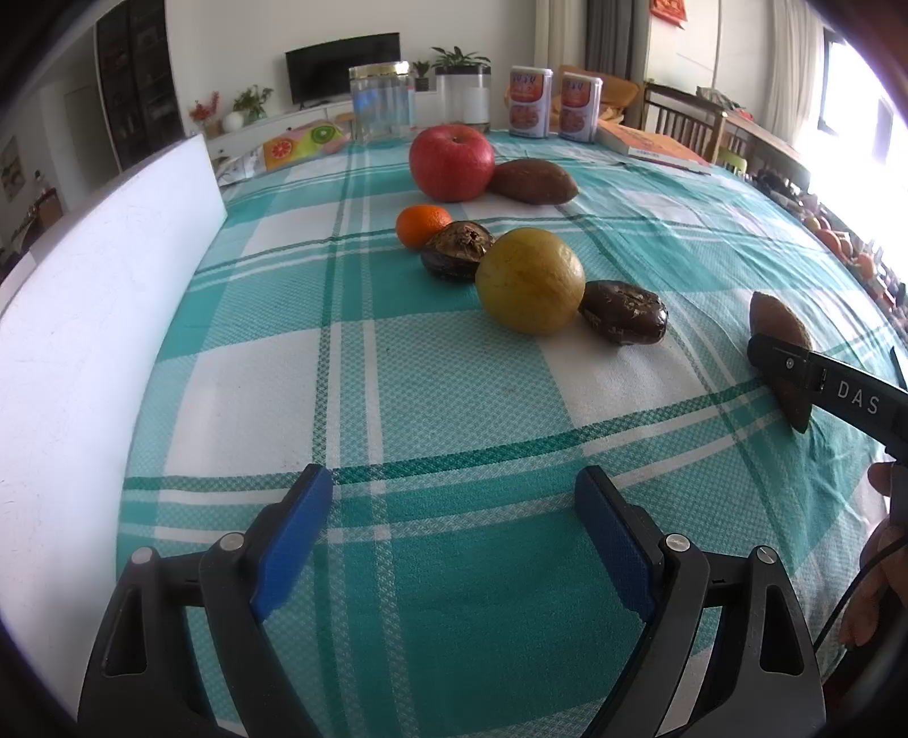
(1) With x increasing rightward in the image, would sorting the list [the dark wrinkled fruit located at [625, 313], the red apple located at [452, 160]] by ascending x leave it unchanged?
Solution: no
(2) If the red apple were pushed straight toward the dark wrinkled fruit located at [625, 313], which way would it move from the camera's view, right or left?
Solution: right
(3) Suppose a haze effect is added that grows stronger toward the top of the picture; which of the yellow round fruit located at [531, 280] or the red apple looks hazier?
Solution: the red apple
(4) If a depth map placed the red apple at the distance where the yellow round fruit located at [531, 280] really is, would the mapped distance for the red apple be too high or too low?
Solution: too low
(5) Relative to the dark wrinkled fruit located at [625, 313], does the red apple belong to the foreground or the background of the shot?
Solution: the background
